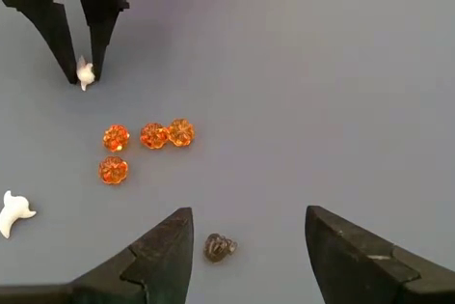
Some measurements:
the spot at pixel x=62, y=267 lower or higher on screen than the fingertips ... Lower.
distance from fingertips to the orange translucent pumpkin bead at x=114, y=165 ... 17.5 centimetres.
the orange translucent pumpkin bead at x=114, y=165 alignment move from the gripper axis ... 9.5 centimetres left, 2.7 centimetres down.
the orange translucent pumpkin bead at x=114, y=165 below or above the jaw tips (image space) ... Above.
